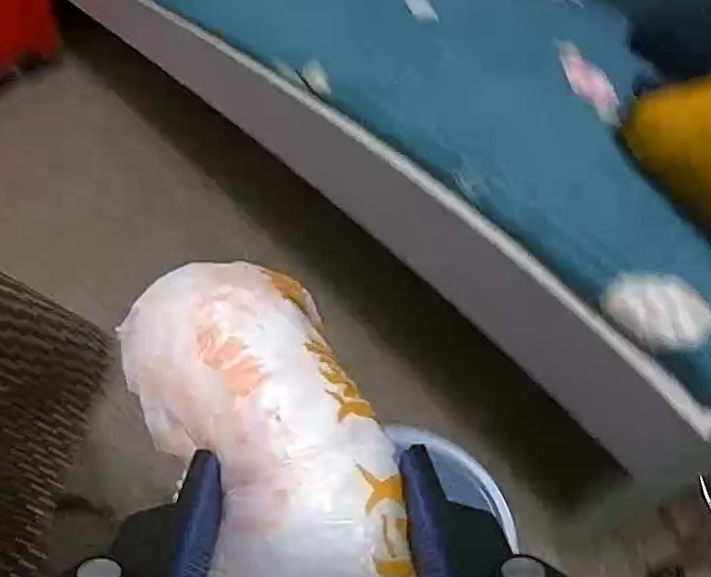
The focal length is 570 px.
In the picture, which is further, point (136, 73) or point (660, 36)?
point (136, 73)

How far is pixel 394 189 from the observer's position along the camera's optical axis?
0.589m

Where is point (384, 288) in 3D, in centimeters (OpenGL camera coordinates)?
(4.8, 0.1, -95.8)

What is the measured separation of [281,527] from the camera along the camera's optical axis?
10.3 cm

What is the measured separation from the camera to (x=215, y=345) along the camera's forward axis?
0.406 feet

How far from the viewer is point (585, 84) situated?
63.3cm

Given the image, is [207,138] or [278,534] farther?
[207,138]

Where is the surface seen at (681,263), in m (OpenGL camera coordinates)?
(0.300, 0.027, -0.461)

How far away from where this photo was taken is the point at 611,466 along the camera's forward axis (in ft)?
2.624

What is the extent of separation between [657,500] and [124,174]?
1080 millimetres

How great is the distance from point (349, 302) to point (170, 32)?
0.521 metres

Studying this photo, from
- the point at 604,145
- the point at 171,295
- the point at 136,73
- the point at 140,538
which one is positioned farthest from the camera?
the point at 136,73

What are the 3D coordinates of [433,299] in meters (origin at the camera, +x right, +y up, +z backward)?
(0.132, -0.017, -0.950)

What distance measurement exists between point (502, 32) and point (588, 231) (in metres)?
0.358

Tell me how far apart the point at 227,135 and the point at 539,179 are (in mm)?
806

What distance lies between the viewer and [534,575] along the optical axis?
0.072 metres

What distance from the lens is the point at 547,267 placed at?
0.492 m

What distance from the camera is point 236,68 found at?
27.12 inches

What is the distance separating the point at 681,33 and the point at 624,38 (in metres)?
0.130

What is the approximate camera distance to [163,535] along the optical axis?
0.081 metres

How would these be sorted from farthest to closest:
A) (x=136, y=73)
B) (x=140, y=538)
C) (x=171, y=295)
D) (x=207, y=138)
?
(x=136, y=73) > (x=207, y=138) > (x=171, y=295) > (x=140, y=538)

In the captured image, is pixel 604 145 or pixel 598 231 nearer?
pixel 598 231

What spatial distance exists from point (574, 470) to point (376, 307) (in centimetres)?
41.3
